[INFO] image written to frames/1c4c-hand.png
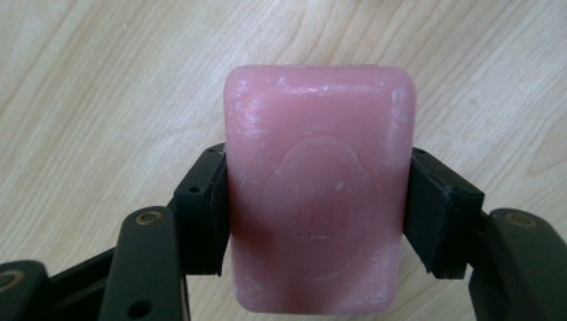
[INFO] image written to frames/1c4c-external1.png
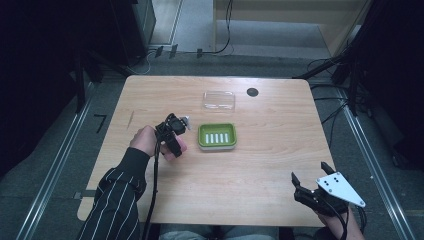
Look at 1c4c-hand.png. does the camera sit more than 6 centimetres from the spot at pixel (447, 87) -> yes
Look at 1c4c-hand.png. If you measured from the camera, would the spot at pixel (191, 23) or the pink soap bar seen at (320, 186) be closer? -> The pink soap bar seen at (320, 186) is the nearer one.
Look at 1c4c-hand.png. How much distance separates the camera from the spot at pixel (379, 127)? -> I'd say 7.2 centimetres.
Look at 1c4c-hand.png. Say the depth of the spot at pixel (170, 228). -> 6.4 centimetres.
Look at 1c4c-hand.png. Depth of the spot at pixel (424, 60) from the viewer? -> Depth: 12.7 centimetres.
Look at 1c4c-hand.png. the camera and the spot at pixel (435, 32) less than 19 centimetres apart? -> yes
